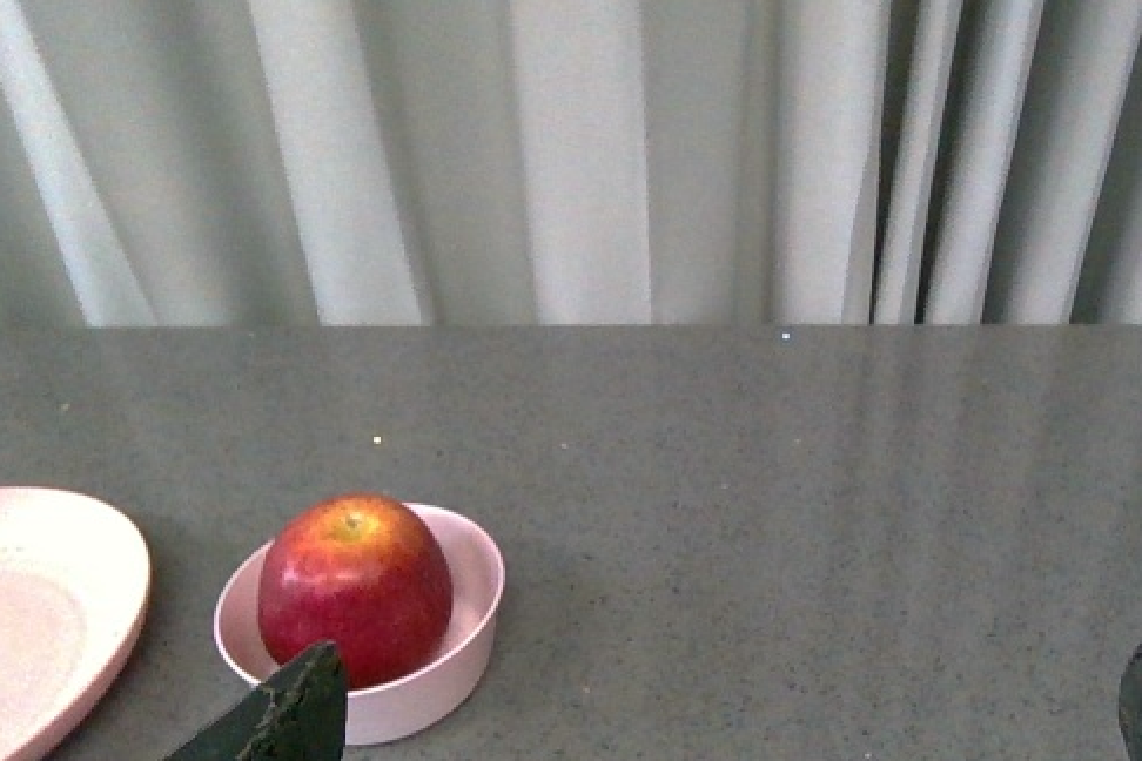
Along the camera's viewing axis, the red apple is 36 cm out.
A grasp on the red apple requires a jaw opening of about 8 cm.
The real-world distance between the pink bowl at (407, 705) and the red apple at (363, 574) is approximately 6 cm.
